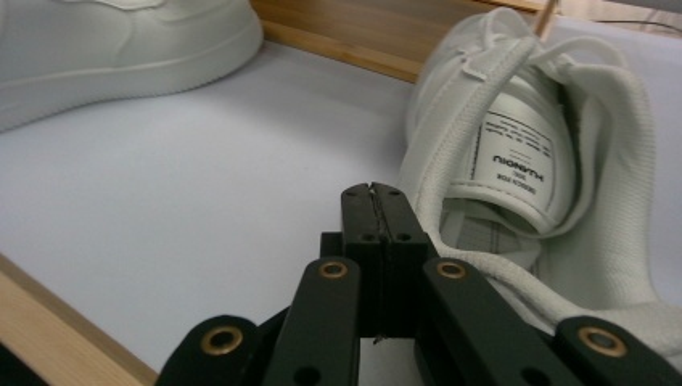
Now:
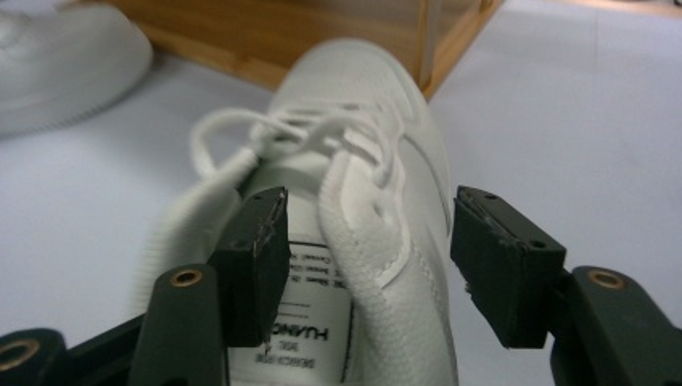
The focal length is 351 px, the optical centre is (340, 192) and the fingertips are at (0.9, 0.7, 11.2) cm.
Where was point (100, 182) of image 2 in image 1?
[244, 139]
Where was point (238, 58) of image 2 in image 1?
[343, 44]
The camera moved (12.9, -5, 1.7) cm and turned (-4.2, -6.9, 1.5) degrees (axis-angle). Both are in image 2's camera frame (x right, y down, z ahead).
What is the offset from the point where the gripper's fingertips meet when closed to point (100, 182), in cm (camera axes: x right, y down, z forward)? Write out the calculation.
Same point in image 1: (244, 139)
Lens distortion: small
With the camera's turn undone = (244, 139) rotated by (4.2, 6.9, -1.5) degrees = (286, 116)
Parallax in x = 286 - 100 = 186 px
Pixels from centre = 286 - 340 = -54 px
Depth = (focal length · move right - pixels from centre · move ahead) / parallax = (351 · 12.9 - (-54) · 1.7) / 186 = (4527.9 - (-91.8)) / 186 = 4619.7 / 186 = 24.8 cm
Right of the camera = (x - centre x) · depth / focal length = (100 - 340) · 24.8 / 351 = -17.0 cm
Down from the camera = (y - centre y) · depth / focal length = (182 - 192) · 24.8 / 351 = -0.7 cm
Offset = (right, down, depth) - fingertips = (-17.0, -0.7, 24.8) - (0.9, 0.7, 11.2) = (-17.9, -1.4, 13.6) cm
Between the fingers? no
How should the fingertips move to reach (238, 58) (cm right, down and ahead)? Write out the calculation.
Same point in image 1: (343, 44)
Lens distortion: small
With the camera's turn undone = (343, 44) rotated by (4.2, 6.9, -1.5) degrees = (382, 11)
Parallax in x = 382 - 238 = 144 px
Pixels from centre = 382 - 340 = 42 px
Depth = (focal length · move right - pixels from centre · move ahead) / parallax = (351 · 12.9 - 42 · 1.7) / 144 = (4527.9 - 71.4) / 144 = 4456.5 / 144 = 30.9 cm
Right of the camera = (x - centre x) · depth / focal length = (238 - 340) · 30.9 / 351 = -9.0 cm
Down from the camera = (y - centre y) · depth / focal length = (58 - 192) · 30.9 / 351 = -11.8 cm
Offset = (right, down, depth) - fingertips = (-9.0, -11.8, 30.9) - (0.9, 0.7, 11.2) = (-9.9, -12.5, 19.7) cm
Between the fingers? no
